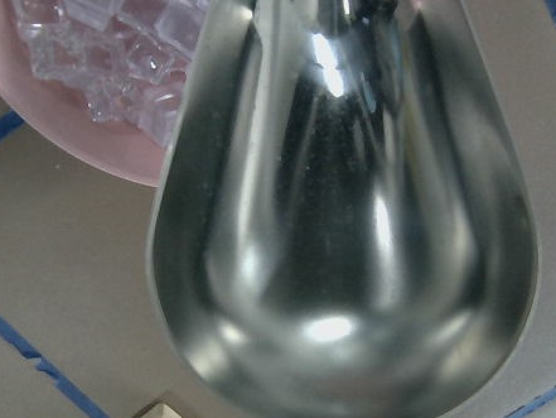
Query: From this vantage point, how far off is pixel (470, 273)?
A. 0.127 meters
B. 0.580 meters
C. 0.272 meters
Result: A
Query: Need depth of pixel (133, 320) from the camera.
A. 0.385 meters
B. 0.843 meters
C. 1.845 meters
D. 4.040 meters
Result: A
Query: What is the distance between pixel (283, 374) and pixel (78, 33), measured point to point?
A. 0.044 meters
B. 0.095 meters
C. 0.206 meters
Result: C
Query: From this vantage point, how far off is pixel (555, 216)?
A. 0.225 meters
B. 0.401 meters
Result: B
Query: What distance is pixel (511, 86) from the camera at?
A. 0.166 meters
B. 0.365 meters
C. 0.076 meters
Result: B
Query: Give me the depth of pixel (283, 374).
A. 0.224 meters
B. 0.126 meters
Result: B
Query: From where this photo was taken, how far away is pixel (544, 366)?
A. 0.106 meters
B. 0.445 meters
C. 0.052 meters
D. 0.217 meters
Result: B
